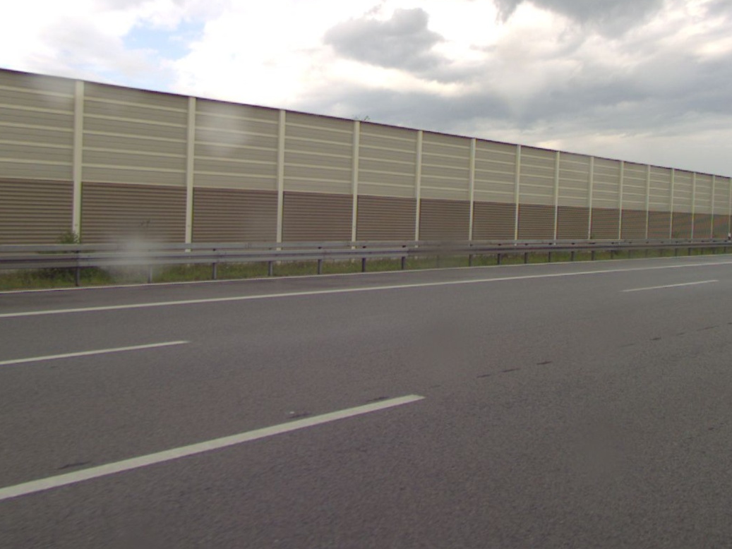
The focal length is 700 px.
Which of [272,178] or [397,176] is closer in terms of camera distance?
[272,178]

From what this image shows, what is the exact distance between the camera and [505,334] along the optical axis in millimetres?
9835

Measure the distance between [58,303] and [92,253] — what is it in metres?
7.50

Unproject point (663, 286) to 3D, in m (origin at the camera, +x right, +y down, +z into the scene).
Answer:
(7.46, 0.25, 18.56)

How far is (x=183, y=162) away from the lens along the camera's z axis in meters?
23.3

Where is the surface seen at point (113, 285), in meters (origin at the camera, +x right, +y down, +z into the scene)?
(-6.09, 0.26, 16.41)

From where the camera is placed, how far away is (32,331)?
30.6ft

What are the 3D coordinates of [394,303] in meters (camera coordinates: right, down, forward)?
(0.50, 0.52, 13.34)

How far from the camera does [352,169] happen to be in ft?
95.2

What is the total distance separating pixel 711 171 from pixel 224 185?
45.5 m

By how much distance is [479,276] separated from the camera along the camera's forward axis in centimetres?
2064

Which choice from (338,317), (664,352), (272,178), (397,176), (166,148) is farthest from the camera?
(397,176)

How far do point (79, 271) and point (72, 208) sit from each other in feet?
7.36

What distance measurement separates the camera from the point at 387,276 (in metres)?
20.2

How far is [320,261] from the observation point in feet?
87.5

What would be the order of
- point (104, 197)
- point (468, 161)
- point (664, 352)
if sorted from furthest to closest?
point (468, 161) → point (104, 197) → point (664, 352)

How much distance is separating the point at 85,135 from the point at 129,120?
5.12ft

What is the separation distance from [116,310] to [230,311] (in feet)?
6.40

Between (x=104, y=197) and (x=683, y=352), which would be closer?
(x=683, y=352)

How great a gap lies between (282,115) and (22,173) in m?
9.91

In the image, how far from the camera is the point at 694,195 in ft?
179

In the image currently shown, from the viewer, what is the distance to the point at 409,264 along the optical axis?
26.1 m

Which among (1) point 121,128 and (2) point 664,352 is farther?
(1) point 121,128
